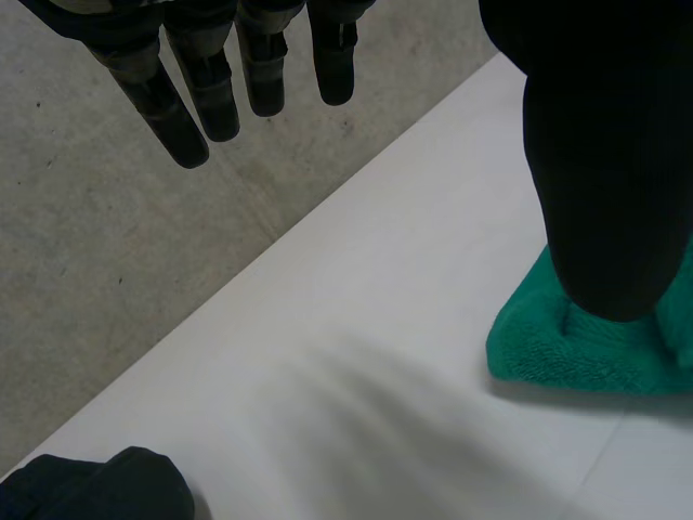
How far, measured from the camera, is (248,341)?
44.3cm

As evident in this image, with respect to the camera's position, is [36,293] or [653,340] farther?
[36,293]

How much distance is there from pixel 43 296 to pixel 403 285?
1.486 feet

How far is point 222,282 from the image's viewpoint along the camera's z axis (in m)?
0.64

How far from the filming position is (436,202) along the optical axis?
465 mm

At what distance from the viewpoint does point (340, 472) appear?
248 millimetres

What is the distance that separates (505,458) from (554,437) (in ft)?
0.08

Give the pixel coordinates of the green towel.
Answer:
(541, 351)

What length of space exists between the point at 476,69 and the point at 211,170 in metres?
0.58

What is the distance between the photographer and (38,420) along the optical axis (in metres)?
0.54

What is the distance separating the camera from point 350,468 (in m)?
0.25

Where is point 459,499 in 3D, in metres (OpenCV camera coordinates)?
(0.053, 0.112, 0.200)

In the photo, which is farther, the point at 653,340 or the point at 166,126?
the point at 653,340

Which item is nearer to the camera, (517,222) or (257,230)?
(517,222)

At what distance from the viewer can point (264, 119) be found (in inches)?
25.12

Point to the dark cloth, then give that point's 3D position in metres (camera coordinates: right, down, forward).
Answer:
[99,489], at (-0.160, 0.145, 0.271)

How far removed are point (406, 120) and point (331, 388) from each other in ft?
1.96

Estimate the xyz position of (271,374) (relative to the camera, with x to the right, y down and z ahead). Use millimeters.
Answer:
(-66, 96, 370)

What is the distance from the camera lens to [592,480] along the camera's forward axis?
17.8cm
